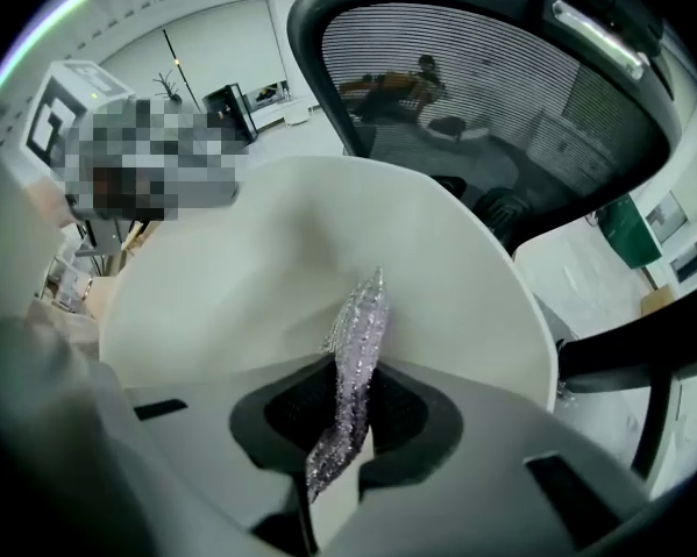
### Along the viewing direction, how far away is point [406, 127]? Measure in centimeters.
Roughly 17.5 cm.

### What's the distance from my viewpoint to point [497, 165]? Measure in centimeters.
It's 18.7 cm away.

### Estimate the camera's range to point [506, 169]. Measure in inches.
7.3 in, roughly.

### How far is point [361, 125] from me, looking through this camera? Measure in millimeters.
Point [361, 125] sits about 181 mm away.

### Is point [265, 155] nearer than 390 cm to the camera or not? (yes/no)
yes

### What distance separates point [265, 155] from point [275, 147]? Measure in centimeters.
Looks like 22.2 cm.

